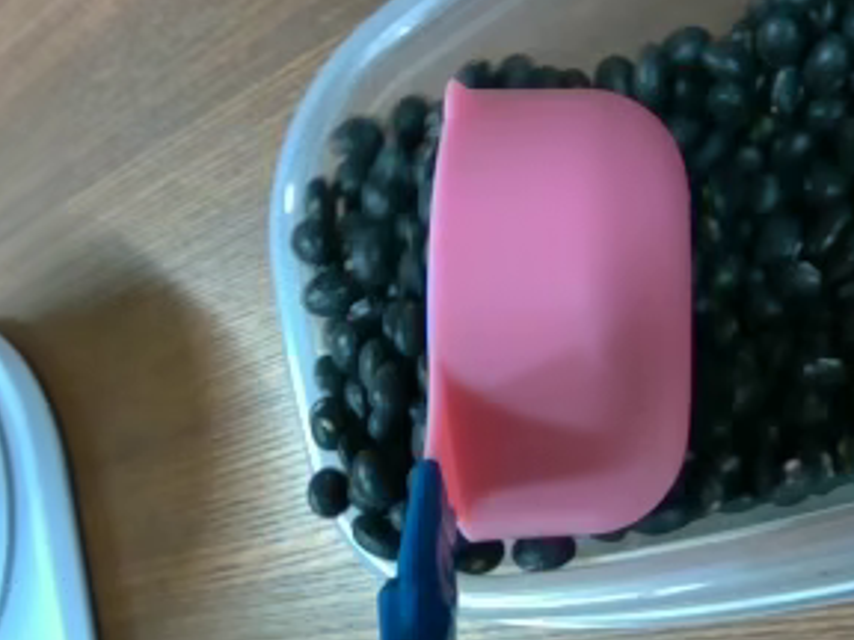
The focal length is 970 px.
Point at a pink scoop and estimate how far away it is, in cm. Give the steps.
Location: (561, 194)
Opposite edges: (558, 90), (558, 534)
Apparent size = 534 - 90 = 444 px
True size ≈ 6.5 cm
Depth = focal length × true size / apparent size = 970 × 6.5 / 444 = 14.2 cm
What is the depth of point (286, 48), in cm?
28.9
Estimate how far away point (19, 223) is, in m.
0.37
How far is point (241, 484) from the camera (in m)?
0.30
